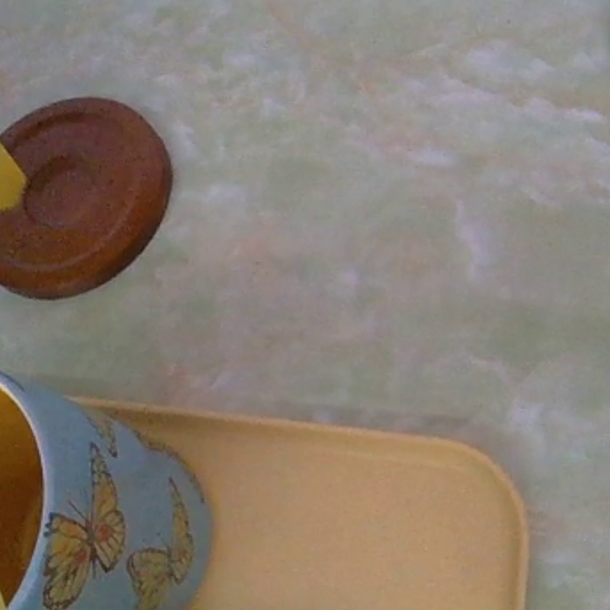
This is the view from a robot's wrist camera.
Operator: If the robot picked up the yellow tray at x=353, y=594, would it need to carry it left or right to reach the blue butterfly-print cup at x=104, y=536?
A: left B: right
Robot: A
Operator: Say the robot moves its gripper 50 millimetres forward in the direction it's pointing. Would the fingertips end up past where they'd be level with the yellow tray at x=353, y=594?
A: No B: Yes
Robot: A
